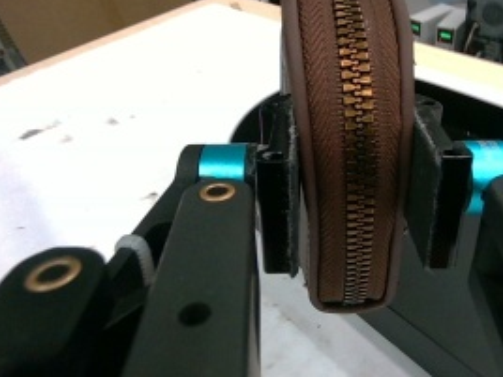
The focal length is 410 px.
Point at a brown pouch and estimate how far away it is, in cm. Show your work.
Position in the image: (346, 115)
Endpoints: (300, 134), (412, 123)
Size in the image = sqrt((412 - 300)^2 + (134 - 123)^2) = 113 px
Physical size: about 2.7 cm
Distance = focal length * physical size / size in the image = 410 * 2.7 / 113 = 9.8 cm
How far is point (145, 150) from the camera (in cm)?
31.4
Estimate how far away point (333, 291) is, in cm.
11.2
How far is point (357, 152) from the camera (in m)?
0.096
